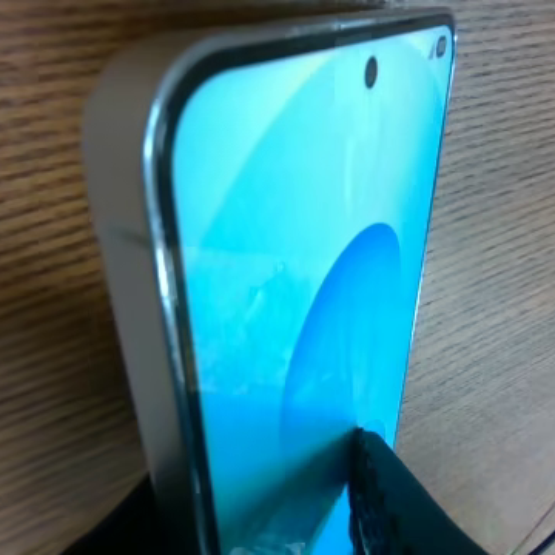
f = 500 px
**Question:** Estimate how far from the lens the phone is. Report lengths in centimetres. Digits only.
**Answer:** 4.9

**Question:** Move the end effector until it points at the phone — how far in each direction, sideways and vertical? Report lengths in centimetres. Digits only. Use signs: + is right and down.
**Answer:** -0.1, -6.4

